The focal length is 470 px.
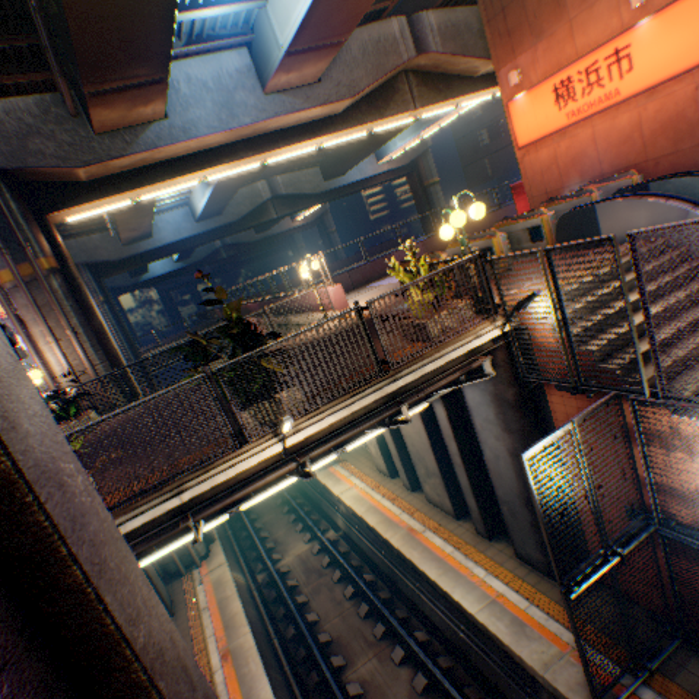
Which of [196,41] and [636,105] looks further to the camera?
[196,41]

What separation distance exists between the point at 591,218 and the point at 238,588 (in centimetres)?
1490

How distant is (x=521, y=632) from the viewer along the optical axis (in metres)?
9.17

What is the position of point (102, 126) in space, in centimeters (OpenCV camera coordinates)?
(-706, -634, 1398)

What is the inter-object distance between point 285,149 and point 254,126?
6.68 ft

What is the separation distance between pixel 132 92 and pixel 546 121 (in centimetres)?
1263

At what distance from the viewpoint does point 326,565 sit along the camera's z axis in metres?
15.5

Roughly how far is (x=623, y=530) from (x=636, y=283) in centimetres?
411

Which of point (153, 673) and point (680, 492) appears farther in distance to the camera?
point (680, 492)

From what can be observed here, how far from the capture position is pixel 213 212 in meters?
34.8

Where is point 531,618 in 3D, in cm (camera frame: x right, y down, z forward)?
(384, 566, 940)

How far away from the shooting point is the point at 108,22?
9.58m

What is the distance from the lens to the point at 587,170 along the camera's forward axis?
15.4 m

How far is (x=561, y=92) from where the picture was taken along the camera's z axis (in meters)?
15.0

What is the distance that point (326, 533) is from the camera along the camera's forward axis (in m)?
17.4

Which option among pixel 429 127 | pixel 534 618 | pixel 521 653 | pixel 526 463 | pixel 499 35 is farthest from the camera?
pixel 429 127

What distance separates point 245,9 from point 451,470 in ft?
45.8

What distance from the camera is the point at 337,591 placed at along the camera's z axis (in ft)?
46.4

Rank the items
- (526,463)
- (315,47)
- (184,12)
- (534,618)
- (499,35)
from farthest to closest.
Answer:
(499,35)
(315,47)
(184,12)
(534,618)
(526,463)

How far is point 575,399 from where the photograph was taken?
8145 mm

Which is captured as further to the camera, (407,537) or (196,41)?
(196,41)

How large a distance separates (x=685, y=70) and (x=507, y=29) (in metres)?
6.33

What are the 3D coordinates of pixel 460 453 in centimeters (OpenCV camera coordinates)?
(279, 264, 1150)
